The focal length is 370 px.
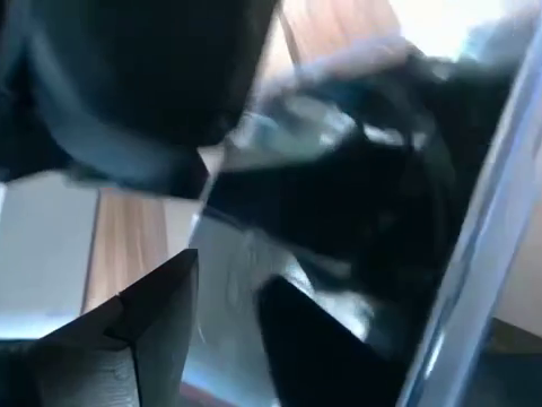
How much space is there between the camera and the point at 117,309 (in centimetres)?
6.8

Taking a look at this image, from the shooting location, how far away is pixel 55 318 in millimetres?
206

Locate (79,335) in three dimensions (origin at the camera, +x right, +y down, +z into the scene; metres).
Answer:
(-0.032, 0.022, 0.058)

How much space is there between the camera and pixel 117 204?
0.239 meters

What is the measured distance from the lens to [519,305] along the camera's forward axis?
121mm

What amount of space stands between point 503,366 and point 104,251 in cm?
22.3

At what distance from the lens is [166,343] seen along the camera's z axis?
0.244 ft

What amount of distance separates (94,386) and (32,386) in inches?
0.52

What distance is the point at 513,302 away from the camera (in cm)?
12.2

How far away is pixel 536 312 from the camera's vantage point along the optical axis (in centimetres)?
11.8

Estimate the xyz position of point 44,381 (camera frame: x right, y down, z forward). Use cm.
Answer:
(-2.3, 1.8, 3.6)

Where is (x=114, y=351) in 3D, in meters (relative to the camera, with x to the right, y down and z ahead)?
(-0.024, 0.022, 0.053)

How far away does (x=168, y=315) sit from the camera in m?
0.075

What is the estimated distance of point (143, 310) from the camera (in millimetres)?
68

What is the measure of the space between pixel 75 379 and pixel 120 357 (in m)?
0.013
